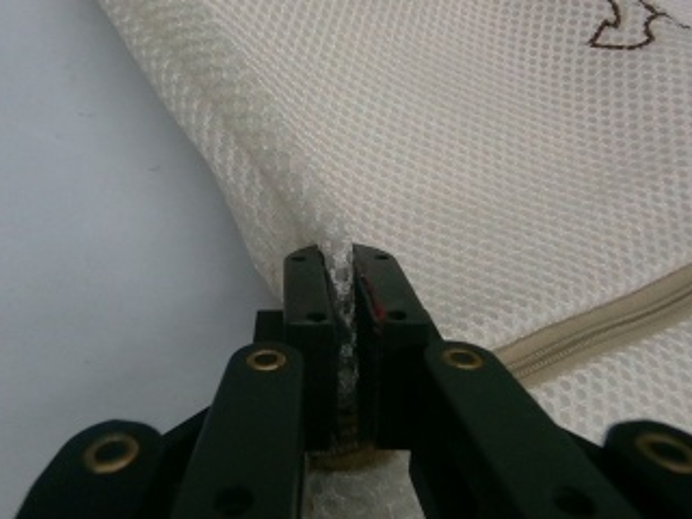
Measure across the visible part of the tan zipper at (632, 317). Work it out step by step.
Actual size ≈ 1.0 cm
Edges: (625, 300), (641, 335)
Apparent size = √((641 − 625)² + (335 − 300)²) = 38 px
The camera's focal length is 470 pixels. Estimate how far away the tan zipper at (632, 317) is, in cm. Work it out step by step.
Depth = focal length × actual size ÷ apparent size = 470 × 1.0 ÷ 38 = 12.4 cm
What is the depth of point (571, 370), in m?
0.114
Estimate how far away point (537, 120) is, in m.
0.176
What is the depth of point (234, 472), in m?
0.051
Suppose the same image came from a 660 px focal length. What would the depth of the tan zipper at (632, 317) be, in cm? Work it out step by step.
Depth = focal length × actual size ÷ apparent size = 660 × 1.0 ÷ 38 = 17.4 cm
